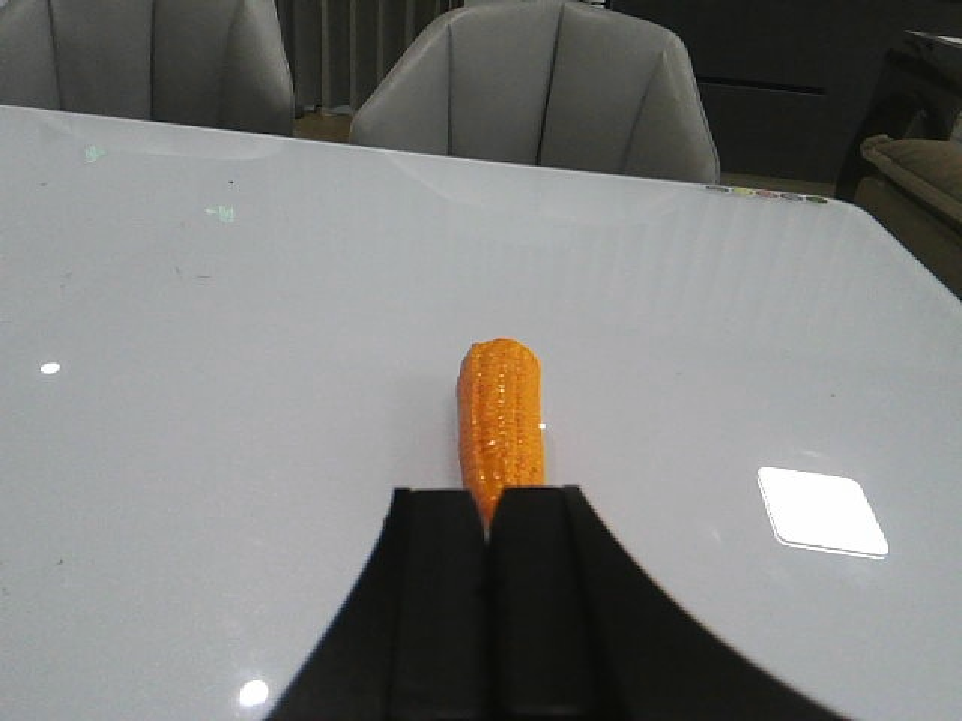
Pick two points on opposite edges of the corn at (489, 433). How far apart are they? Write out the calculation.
Physical span: about 4.1 cm
Edge pixels: (459, 435), (543, 431)
Span in the image = sqrt((543 - 459)^2 + (435 - 431)^2) = 84 px
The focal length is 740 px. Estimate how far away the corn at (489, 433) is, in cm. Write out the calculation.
Distance = focal length * physical span / span in the image = 740 * 4.1 / 84 = 36.1 cm
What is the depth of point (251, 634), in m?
0.288
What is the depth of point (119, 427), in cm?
38.9
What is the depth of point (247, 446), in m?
0.385
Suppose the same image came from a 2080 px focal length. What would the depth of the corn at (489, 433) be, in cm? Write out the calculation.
Distance = focal length * physical span / span in the image = 2080 * 4.1 / 84 = 101.5 cm
